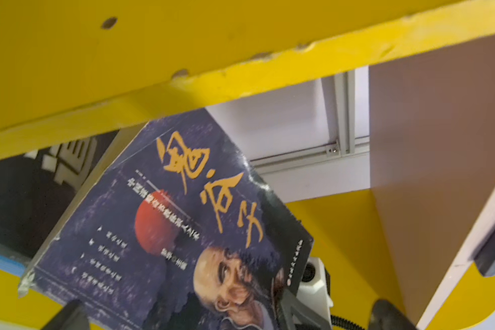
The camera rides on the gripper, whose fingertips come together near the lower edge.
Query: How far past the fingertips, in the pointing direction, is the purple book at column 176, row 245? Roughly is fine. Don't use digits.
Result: Eleven centimetres
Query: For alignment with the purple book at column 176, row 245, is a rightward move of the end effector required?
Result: No
